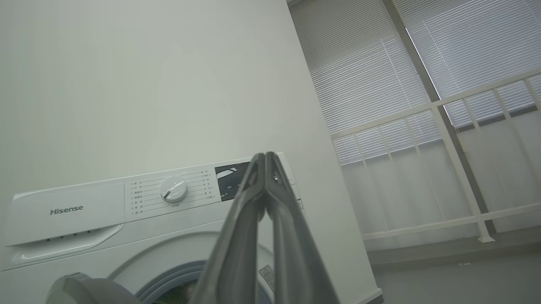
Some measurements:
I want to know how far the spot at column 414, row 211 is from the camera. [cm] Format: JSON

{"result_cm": 165.2}

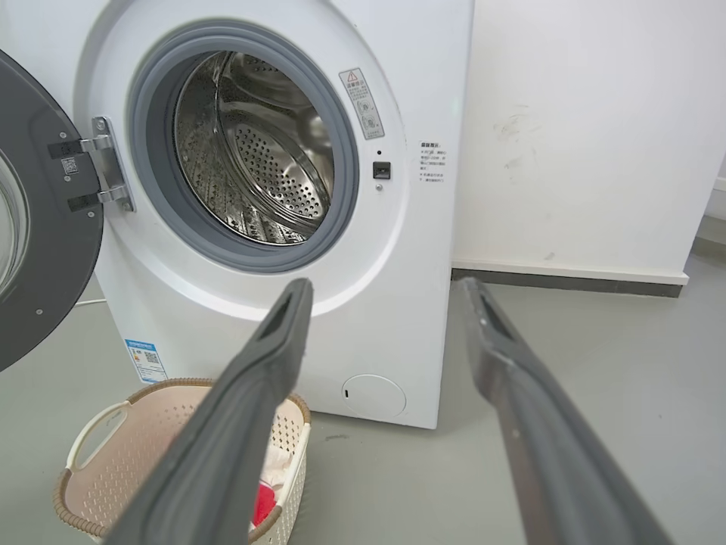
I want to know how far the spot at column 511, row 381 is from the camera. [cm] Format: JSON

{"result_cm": 7.6}

